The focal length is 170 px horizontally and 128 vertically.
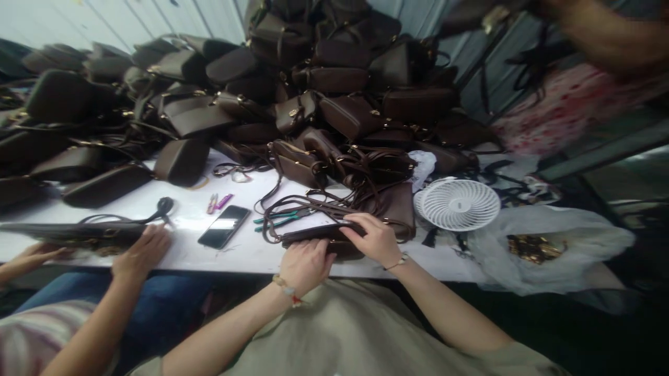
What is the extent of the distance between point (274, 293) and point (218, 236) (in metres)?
0.31

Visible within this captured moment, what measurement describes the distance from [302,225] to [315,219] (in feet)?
0.15

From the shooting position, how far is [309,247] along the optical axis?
0.32 meters

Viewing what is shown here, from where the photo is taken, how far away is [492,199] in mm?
376

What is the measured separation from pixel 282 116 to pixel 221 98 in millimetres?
226

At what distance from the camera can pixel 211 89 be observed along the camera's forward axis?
73.4 centimetres

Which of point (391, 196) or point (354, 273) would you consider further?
point (391, 196)

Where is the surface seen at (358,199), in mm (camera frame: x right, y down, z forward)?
(99, 48, 518)

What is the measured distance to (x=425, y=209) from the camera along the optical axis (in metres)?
0.40

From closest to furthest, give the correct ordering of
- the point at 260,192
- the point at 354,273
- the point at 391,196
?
the point at 354,273, the point at 391,196, the point at 260,192

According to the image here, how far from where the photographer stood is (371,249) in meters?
0.30

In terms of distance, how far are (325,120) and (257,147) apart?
0.975 ft

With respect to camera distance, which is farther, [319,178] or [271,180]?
[271,180]

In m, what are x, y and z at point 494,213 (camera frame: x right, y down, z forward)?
(0.381, 0.075, 0.377)

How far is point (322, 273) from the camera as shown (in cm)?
30.4

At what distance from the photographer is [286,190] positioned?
1.937 feet

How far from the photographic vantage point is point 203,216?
0.52 meters

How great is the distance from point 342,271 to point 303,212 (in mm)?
237

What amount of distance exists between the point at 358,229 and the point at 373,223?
0.04 metres

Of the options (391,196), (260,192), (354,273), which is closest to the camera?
(354,273)

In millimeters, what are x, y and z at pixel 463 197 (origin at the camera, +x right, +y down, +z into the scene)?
(314, 27, 381)

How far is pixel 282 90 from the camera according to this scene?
76.3 centimetres

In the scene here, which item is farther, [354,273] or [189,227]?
[189,227]
